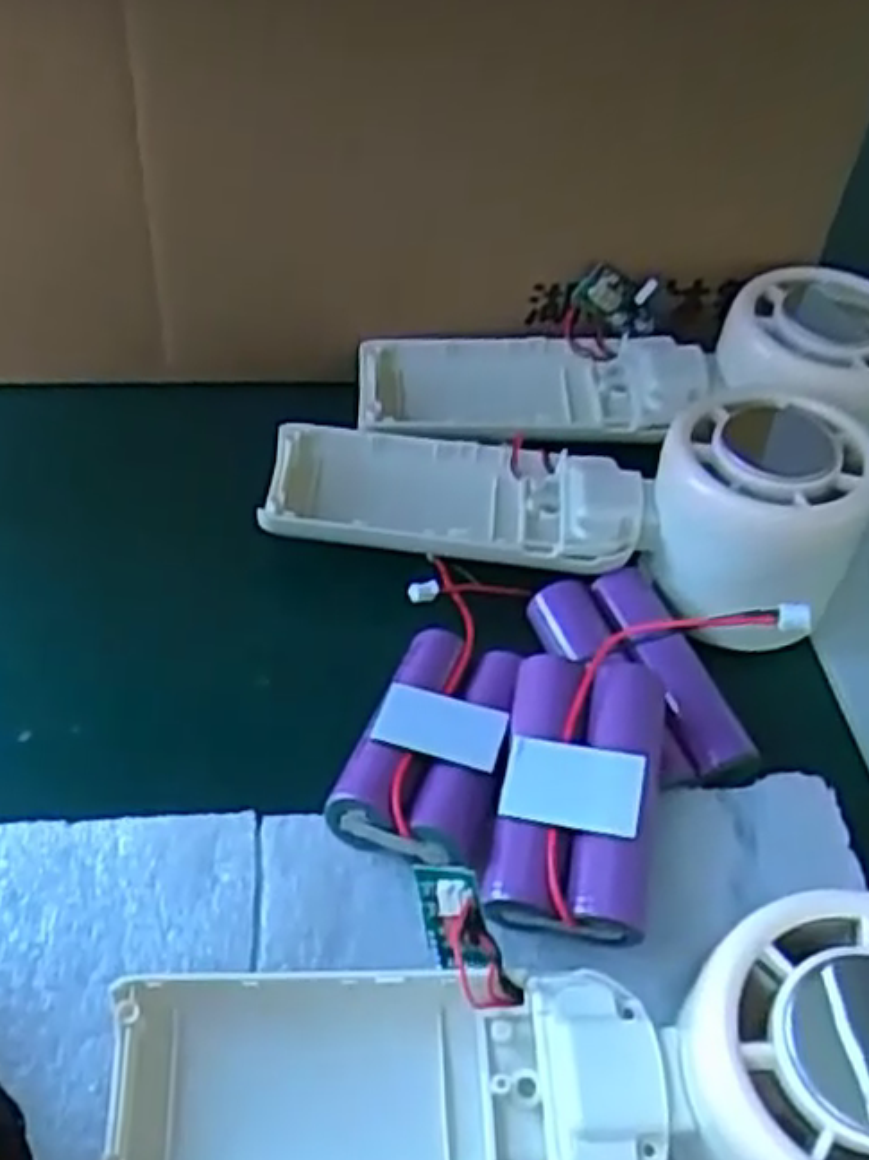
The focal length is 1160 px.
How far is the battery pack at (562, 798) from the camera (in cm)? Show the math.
Edge pixels: (614, 655), (567, 934)
Real span ≈ 6.6 cm
Span in pixels = √((614 - 567)² + (934 - 655)²) = 283 px
Depth = focal length × real span / span in pixels = 1160 × 6.6 / 283 = 27.1 cm
